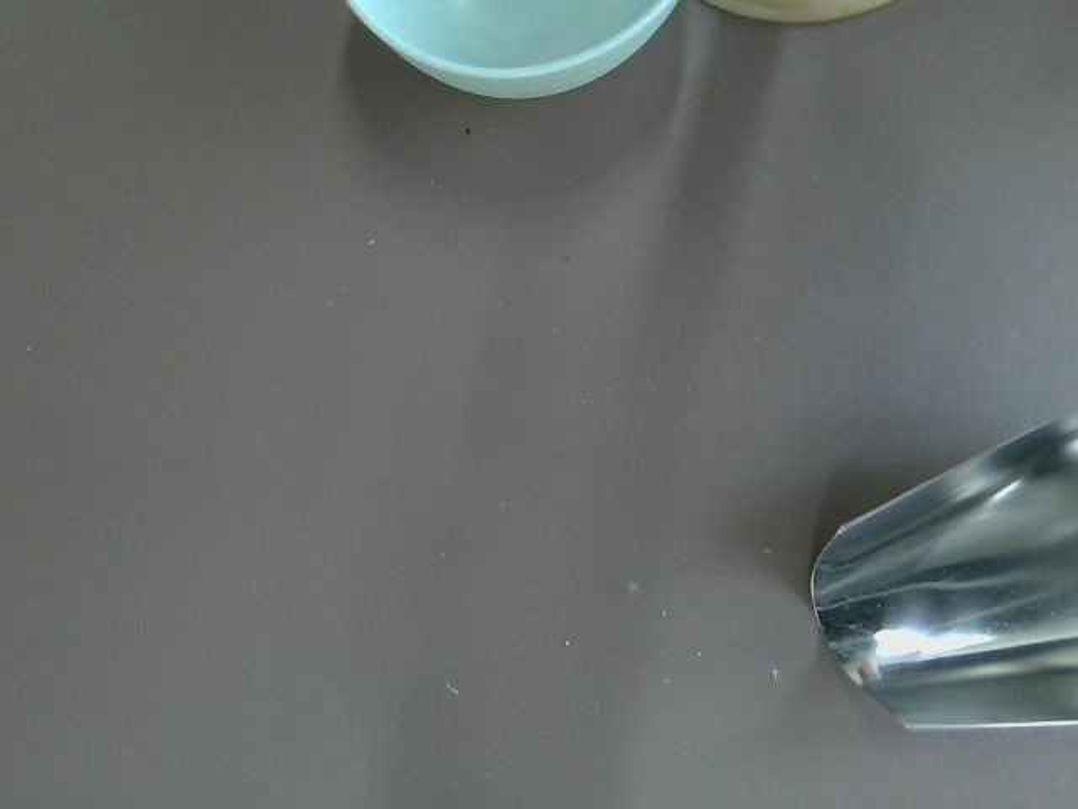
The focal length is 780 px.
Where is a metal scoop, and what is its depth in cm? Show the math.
Location: (945, 594)
Edge pixels: (944, 474), (944, 727)
Apparent size = 727 − 474 = 253 px
Actual size ≈ 8.6 cm
Depth = focal length × actual size / apparent size = 780 × 8.6 / 253 = 26.5 cm
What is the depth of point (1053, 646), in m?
0.25
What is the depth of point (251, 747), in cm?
30.2
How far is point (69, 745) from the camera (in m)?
0.31
